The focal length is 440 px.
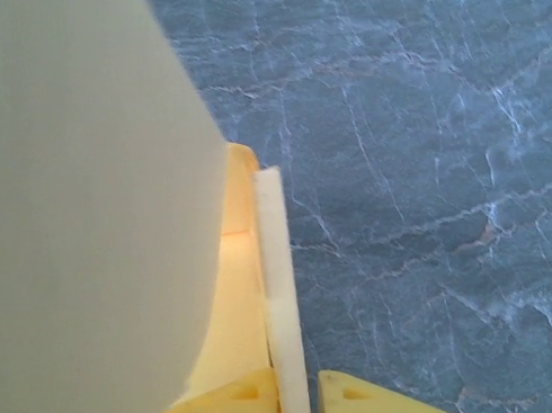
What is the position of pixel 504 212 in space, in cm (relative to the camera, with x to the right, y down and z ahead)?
(7.3, 0.2, 13.5)

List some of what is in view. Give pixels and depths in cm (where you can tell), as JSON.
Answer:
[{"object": "large pale panel", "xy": [51, 185]}, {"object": "pale box wall", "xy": [278, 286], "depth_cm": 7.3}]

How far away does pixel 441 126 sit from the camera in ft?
0.479

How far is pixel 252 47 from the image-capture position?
0.156m

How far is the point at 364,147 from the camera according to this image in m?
0.143

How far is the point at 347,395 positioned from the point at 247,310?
0.050 meters

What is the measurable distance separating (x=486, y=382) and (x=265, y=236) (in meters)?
0.087

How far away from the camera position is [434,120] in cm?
14.7

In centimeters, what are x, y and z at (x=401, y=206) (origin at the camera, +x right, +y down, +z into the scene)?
(3.9, 0.0, 13.6)

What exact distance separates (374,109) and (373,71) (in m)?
0.015

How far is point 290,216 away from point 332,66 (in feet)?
0.187

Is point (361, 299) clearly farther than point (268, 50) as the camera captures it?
No

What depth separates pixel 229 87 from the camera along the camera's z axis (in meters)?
0.151

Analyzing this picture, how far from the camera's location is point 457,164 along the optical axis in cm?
14.1

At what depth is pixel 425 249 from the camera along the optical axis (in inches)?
5.17

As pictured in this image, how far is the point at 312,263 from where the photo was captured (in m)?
0.130

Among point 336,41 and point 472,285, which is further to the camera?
point 336,41

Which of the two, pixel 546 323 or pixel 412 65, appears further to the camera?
pixel 412 65
